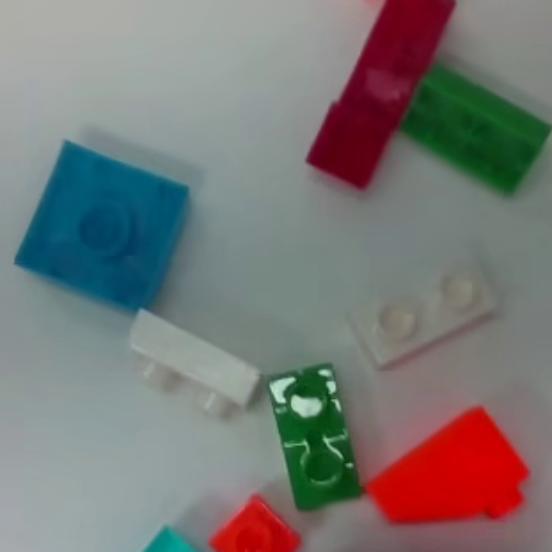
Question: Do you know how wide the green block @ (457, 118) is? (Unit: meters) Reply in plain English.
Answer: Side to side, the width of the green block @ (457, 118) is about 0.018m.

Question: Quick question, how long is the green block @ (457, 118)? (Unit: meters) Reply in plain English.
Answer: The longest measurement of the green block @ (457, 118) is around 0.032m.

